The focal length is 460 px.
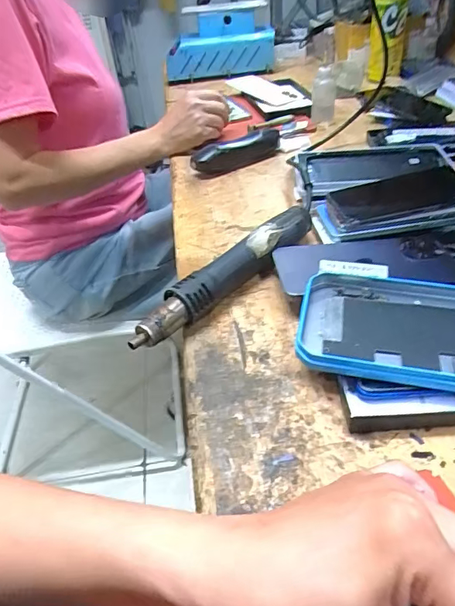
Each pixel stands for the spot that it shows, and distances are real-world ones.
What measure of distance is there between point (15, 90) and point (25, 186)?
13.2cm

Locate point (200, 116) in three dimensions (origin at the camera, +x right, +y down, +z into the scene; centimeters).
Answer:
(-4.1, -28.0, 69.6)

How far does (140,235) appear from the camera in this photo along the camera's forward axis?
819 millimetres

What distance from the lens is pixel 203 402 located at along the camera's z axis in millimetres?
336

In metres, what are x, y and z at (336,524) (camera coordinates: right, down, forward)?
(0.042, 0.086, 0.180)

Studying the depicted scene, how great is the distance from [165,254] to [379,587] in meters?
0.702

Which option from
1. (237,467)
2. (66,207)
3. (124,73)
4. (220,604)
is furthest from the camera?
(124,73)

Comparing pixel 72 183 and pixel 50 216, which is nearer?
pixel 72 183

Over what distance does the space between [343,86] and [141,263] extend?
1.580 feet

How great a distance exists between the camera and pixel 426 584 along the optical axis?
6.48 inches

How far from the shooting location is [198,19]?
3.473ft

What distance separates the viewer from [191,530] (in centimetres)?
20.3

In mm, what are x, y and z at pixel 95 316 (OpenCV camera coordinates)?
(-252, 26, 884)

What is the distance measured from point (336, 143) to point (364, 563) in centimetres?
62.6

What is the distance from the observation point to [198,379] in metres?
0.354

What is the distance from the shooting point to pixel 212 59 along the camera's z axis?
996 millimetres

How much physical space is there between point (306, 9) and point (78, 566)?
64.32 inches

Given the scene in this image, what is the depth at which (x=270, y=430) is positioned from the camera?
1.025 feet

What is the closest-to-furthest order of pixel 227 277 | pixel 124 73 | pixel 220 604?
pixel 220 604 < pixel 227 277 < pixel 124 73

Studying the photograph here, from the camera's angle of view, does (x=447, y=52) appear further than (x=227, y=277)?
Yes

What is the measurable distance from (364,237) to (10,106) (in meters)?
0.478

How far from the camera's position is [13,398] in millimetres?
1352
